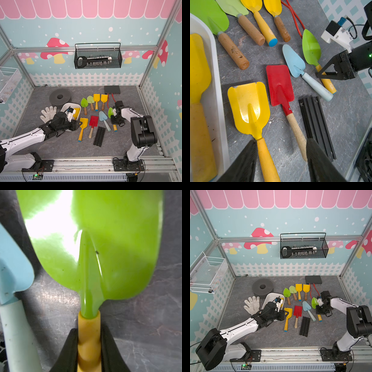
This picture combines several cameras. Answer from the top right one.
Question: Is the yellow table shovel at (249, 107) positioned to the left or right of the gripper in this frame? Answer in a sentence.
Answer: From the hand's current position, the yellow table shovel at (249, 107) is to the left.

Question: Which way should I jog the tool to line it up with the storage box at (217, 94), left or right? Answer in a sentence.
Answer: To center on the storage box at (217, 94), the arm must translate left.

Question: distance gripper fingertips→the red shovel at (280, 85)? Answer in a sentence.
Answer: Distance from the claw tips to the red shovel at (280, 85) is estimated at 16.5 centimetres.

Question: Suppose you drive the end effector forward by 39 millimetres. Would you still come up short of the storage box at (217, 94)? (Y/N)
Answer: Y

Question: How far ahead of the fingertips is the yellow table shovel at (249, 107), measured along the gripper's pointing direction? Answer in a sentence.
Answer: Counting only the direction the gripper points, the yellow table shovel at (249, 107) is ahead of the jaw tips by 9.4 centimetres.

